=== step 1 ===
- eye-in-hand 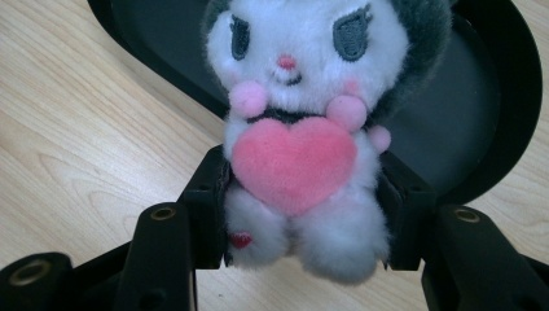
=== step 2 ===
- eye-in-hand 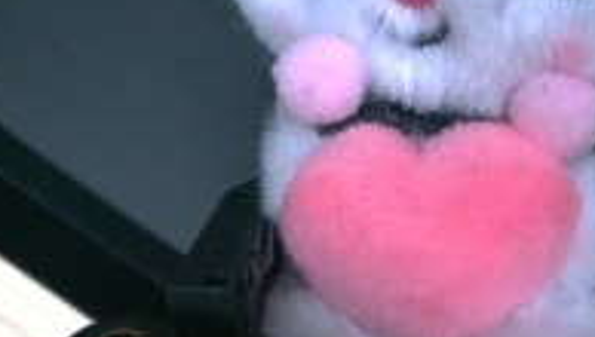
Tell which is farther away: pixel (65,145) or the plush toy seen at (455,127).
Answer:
Pixel (65,145).
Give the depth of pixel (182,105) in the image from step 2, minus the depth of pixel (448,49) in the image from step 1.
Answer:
-0.046 m.
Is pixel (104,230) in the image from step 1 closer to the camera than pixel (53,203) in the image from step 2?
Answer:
No.
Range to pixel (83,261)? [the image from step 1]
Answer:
About 0.187 m.
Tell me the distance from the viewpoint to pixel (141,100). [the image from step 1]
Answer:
About 0.196 m.
